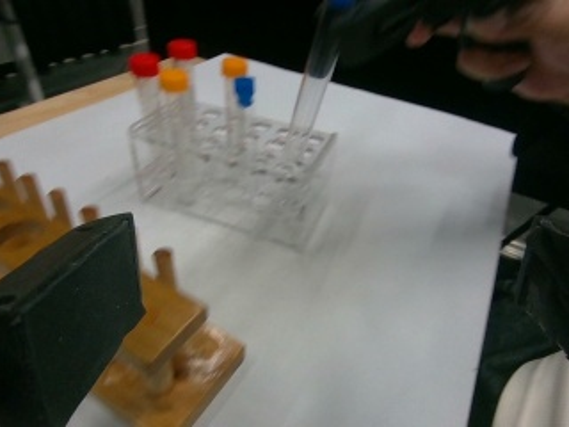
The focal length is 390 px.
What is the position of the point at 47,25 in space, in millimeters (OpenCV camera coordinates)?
(-1271, -1006, 2078)

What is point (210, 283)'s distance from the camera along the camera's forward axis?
286mm

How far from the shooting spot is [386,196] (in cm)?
38.9

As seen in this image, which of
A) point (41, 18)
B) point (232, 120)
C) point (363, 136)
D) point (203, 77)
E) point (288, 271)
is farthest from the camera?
point (41, 18)

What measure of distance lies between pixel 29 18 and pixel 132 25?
67.4 cm

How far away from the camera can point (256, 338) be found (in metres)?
0.253

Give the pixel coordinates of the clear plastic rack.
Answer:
(271, 201)

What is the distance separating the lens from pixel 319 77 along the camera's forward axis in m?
0.197

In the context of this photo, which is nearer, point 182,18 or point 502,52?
point 502,52

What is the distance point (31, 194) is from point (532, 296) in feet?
0.915

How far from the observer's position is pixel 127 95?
53.3 centimetres

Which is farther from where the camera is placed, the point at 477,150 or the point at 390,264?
the point at 477,150

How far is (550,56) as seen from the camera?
0.220 meters

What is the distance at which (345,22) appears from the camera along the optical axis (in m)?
0.178

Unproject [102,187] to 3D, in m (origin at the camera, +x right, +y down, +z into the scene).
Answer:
(-0.172, -0.024, 0.367)

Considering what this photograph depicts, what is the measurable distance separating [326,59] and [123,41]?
2.784 metres

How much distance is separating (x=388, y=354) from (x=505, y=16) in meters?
0.203

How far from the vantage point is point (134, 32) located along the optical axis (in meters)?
2.586

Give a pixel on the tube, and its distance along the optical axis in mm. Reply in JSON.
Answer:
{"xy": [312, 80], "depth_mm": 199}
